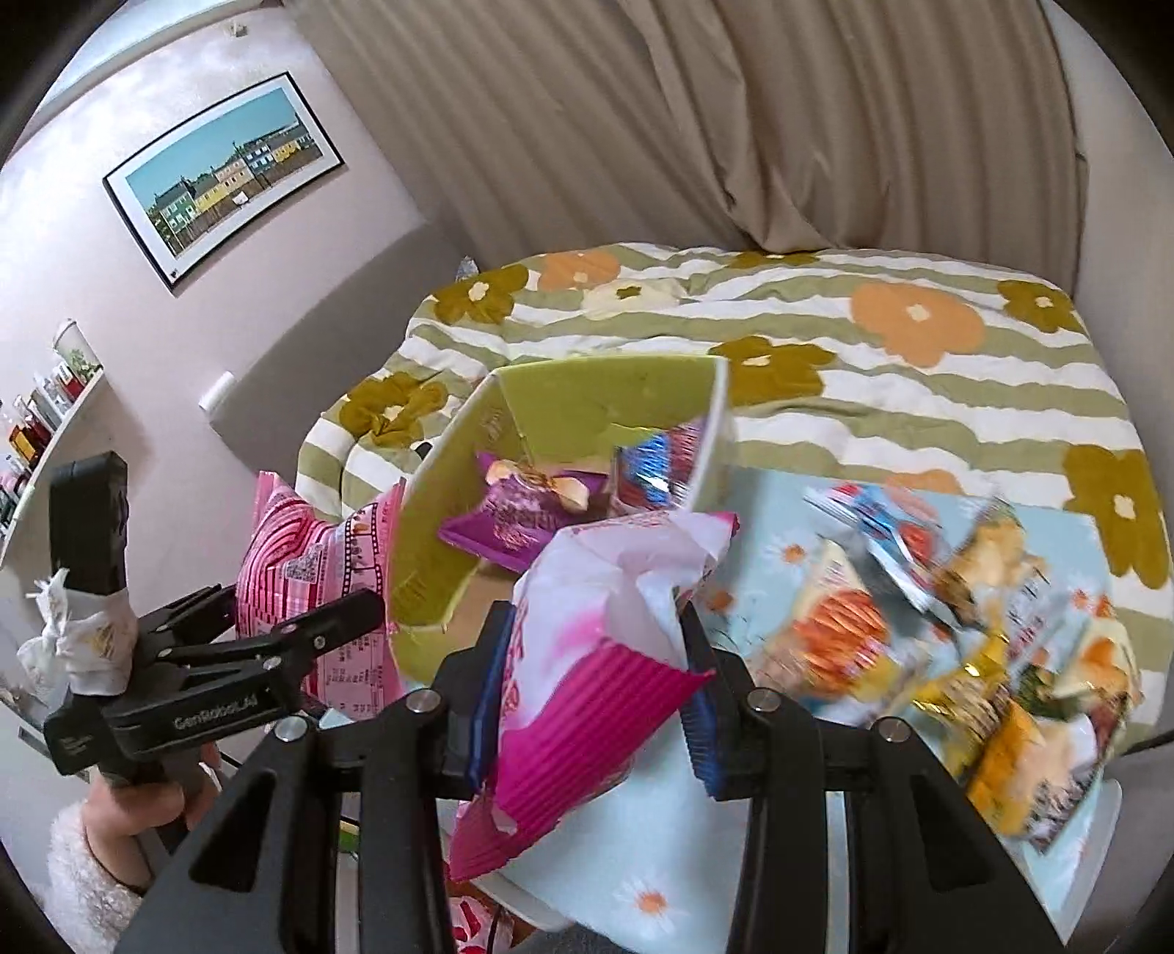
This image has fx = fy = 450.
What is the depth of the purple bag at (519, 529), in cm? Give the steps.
True span ≈ 9.1 cm
Opposite edges: (512, 571), (530, 467)
Span in the image = sqrt((530 - 512)^2 + (571 - 467)^2) = 106 px
Depth = focal length * true span / span in the image = 450 * 9.1 / 106 = 38.6 cm
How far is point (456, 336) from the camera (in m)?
1.17
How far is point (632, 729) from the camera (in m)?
0.07
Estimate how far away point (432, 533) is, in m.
0.40
